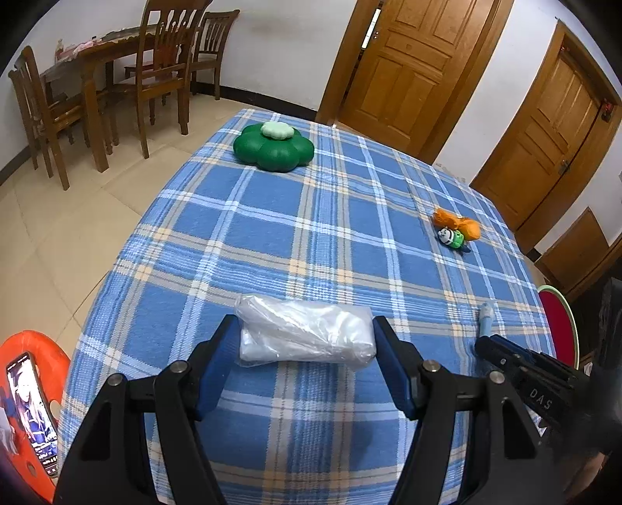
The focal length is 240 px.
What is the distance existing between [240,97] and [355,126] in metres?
1.084

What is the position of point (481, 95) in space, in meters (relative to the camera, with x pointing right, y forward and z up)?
(1.185, 1.023, 1.108)

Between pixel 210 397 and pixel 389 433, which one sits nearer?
pixel 210 397

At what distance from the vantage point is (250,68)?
59.89 inches

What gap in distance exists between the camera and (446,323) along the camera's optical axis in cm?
18.7

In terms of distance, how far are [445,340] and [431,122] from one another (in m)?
1.960

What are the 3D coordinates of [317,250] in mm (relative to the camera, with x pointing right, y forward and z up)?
(8, 199, 5)

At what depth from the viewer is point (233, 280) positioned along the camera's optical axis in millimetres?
163

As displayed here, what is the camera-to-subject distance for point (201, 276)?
0.518ft

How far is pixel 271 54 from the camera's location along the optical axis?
1388 millimetres

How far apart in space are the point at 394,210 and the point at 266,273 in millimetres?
174

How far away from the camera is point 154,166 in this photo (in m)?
1.044

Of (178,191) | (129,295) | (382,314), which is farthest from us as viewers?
(178,191)

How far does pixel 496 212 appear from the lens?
1.317ft

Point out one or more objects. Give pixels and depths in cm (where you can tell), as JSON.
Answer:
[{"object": "clear plastic bag", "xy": [307, 336]}, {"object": "blue plaid tablecloth", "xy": [311, 218], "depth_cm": 22.1}]

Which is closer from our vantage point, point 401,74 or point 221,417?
point 221,417

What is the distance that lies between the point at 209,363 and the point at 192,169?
0.711 feet

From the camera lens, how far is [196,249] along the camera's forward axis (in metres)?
0.170
